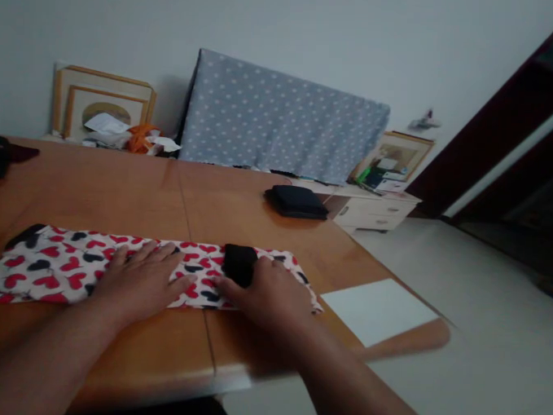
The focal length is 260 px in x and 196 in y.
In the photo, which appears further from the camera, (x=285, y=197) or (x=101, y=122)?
(x=101, y=122)

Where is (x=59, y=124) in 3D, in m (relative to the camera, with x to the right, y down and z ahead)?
(-1.209, -0.609, 1.200)

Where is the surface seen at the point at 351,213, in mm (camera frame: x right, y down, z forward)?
(562, 54, 2184)

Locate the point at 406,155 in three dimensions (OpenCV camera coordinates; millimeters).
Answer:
(1158, -644, 2572)

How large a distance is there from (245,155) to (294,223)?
1.00m

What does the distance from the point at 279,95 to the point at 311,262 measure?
1.24 m

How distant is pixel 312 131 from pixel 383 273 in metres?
1.26

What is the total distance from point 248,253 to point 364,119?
1.61 metres

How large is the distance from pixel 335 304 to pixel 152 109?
1507 millimetres

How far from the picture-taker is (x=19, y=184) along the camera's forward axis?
18.43 inches

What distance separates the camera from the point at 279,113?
1.42 m

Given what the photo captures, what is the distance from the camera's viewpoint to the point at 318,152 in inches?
70.10

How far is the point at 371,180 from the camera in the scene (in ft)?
7.68

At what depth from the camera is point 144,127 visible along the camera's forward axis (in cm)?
127.4

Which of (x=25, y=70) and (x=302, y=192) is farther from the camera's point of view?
(x=25, y=70)

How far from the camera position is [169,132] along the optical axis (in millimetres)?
1355

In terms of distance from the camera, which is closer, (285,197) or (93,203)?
(93,203)

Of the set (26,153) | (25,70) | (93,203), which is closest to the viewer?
(93,203)

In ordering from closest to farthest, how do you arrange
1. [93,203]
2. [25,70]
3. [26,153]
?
[93,203] < [26,153] < [25,70]

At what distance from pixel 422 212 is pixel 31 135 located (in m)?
3.79

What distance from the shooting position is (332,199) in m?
1.91

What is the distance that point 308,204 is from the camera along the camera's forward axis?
0.77m

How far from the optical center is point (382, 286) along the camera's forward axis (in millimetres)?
574
